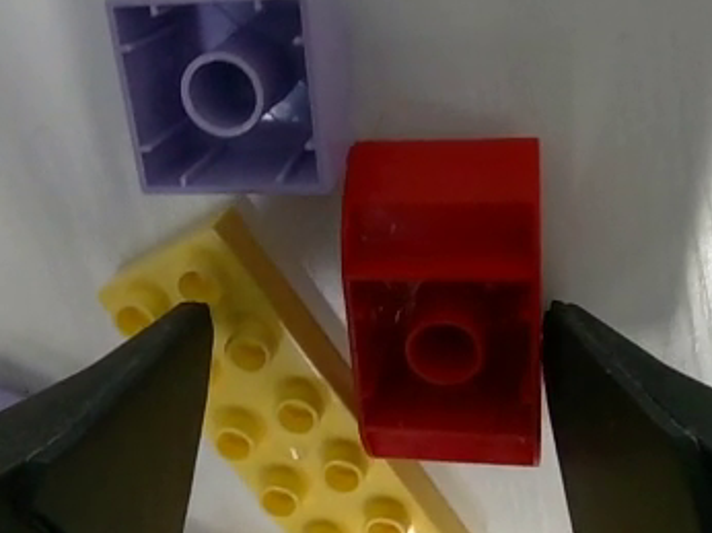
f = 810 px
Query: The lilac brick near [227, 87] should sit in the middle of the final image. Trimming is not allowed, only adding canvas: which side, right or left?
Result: Left.
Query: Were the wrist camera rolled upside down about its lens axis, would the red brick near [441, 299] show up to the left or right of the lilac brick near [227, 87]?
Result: Left.
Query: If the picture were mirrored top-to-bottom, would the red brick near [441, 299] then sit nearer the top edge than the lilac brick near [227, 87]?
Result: Yes.
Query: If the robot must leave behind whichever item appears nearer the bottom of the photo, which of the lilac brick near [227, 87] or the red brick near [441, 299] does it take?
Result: The lilac brick.
